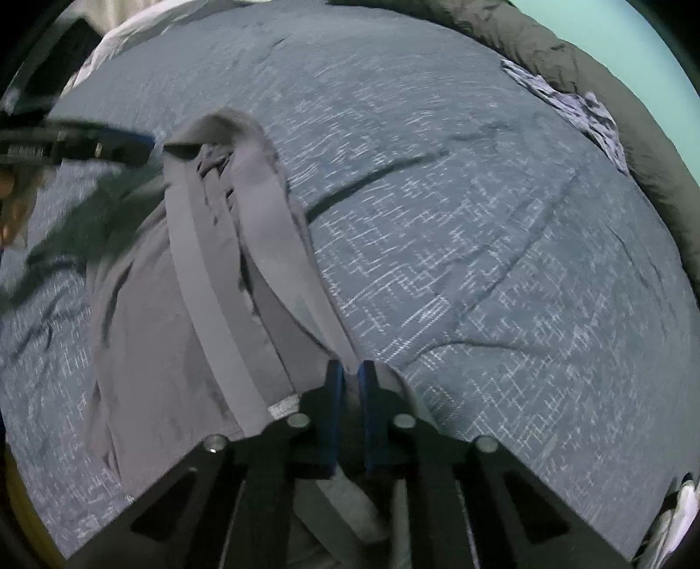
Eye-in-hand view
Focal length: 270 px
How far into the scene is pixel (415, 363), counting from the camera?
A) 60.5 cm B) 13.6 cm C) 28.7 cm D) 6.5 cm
B
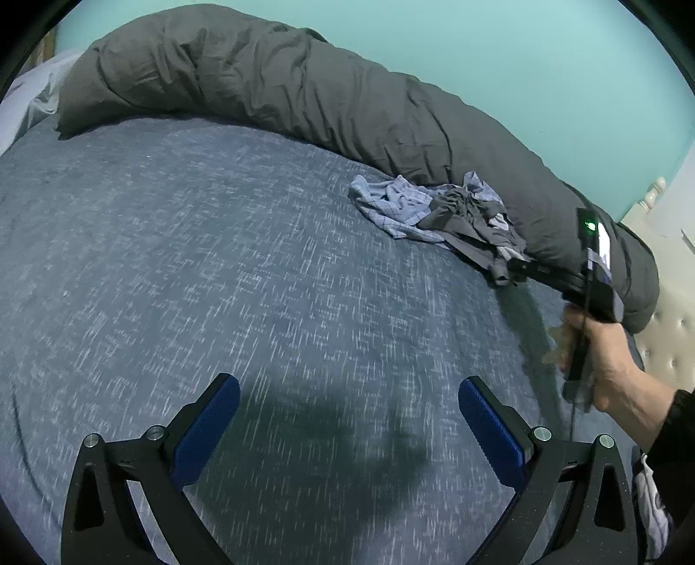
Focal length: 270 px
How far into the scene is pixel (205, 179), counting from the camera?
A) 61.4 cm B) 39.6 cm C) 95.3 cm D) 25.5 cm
D
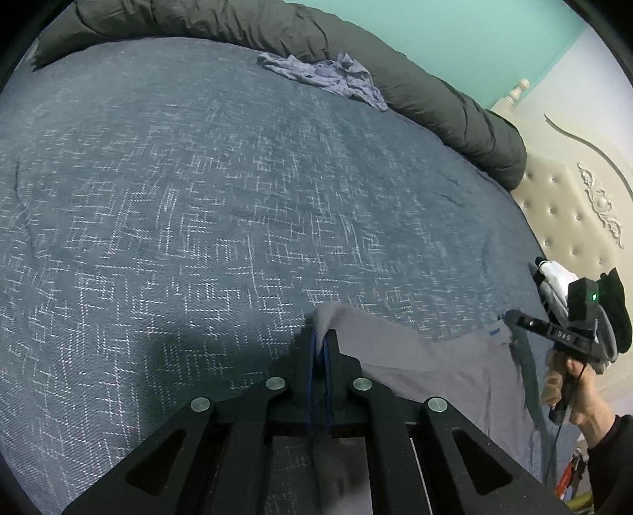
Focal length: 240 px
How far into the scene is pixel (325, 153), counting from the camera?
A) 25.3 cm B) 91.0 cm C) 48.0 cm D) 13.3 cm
A
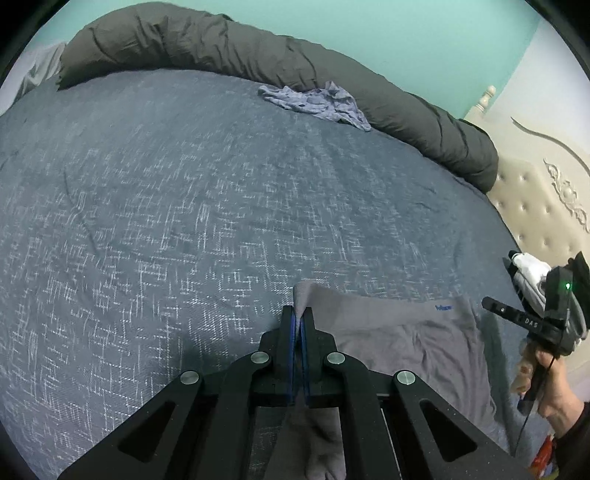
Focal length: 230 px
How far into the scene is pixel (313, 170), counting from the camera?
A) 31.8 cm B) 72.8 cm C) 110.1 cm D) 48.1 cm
A
